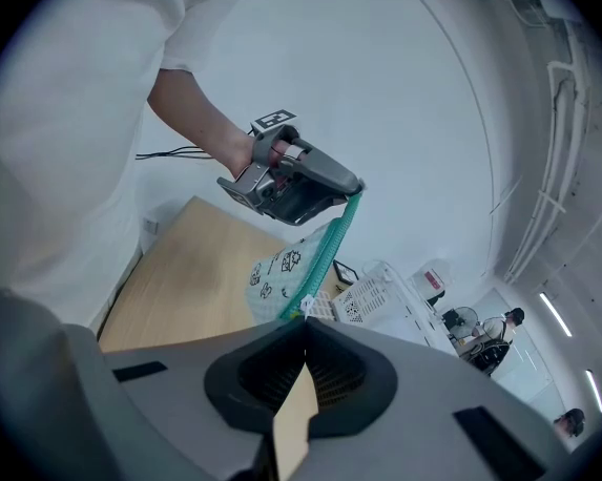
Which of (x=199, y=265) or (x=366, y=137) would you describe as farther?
(x=366, y=137)

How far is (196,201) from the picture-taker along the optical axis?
1.665ft

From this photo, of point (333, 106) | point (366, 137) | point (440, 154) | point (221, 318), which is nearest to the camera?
point (221, 318)

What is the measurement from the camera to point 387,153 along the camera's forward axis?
0.666 meters

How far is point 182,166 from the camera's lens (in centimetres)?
56.1

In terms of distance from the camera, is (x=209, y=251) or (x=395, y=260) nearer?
(x=209, y=251)

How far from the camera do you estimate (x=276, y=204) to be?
0.229 meters

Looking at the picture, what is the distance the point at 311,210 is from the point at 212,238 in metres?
0.355

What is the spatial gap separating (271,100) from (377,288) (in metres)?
0.757

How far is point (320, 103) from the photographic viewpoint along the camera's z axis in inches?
19.98

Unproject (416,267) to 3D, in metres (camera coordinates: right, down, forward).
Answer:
(1.137, 0.268, 1.347)

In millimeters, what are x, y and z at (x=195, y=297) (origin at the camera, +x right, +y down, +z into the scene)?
(-223, 121, 293)

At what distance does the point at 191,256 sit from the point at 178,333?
0.619 feet

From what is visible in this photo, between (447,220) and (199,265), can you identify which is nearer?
(199,265)

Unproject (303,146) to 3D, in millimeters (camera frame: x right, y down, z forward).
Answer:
(2, -122, 189)

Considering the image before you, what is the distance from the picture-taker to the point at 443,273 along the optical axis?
118.3 centimetres

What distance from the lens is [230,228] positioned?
530 millimetres

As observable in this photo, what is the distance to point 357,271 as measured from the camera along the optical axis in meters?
1.192

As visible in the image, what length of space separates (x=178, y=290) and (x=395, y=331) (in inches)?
19.92

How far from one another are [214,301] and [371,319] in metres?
0.415

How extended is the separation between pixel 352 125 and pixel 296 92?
0.875 feet

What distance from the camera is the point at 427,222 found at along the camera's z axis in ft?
3.264

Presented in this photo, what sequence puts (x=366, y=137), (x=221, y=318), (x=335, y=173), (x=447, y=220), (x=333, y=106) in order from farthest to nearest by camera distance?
(x=447, y=220) → (x=366, y=137) → (x=333, y=106) → (x=221, y=318) → (x=335, y=173)
